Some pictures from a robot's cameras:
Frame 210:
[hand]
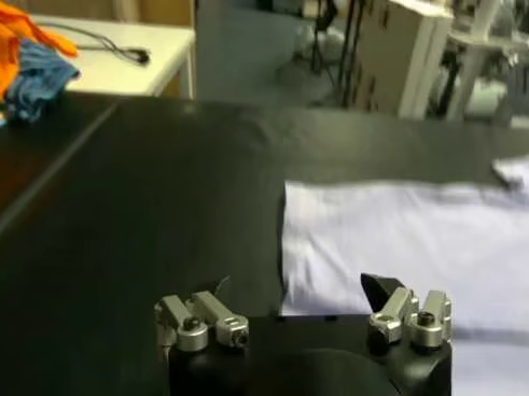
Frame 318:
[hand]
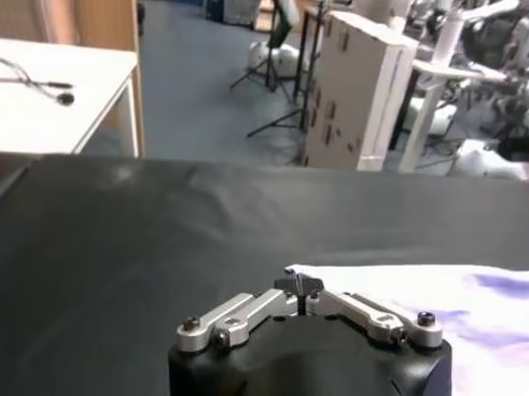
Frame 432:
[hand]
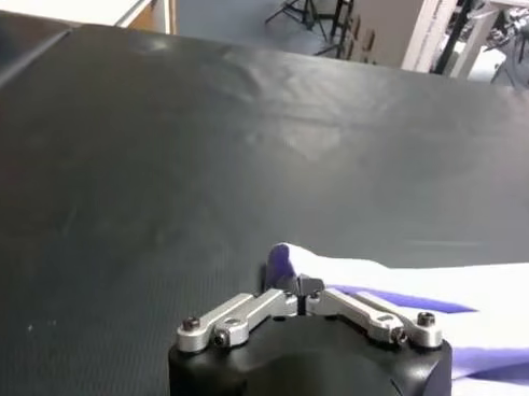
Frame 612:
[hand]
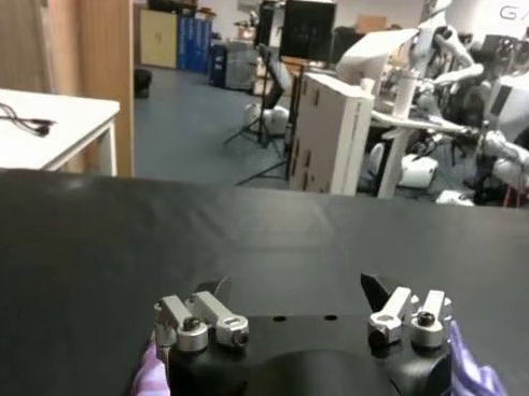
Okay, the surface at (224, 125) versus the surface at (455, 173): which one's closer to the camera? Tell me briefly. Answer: Should be the surface at (455, 173).
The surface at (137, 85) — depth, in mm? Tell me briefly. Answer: Looks like 4948 millimetres.
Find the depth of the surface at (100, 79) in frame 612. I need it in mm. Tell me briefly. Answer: It's 2074 millimetres away.
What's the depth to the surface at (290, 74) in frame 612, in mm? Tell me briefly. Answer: The camera is 3777 millimetres from the surface at (290, 74) in frame 612.
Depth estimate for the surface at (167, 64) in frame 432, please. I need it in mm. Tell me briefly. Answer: Its depth is about 461 millimetres.
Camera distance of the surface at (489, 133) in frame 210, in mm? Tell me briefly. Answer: I'd say 635 millimetres.
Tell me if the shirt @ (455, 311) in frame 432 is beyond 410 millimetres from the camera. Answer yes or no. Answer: no
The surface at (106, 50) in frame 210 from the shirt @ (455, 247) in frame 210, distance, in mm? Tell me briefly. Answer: It comes to 895 millimetres.
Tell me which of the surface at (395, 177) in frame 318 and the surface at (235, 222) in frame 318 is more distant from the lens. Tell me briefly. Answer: The surface at (395, 177) in frame 318 is farther.
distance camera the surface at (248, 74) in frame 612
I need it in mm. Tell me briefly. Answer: 6116 millimetres from the camera.
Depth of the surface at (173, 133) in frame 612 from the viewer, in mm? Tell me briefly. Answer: 3649 millimetres, roughly.
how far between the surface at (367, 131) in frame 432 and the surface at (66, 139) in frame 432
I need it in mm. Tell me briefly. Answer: About 308 millimetres.
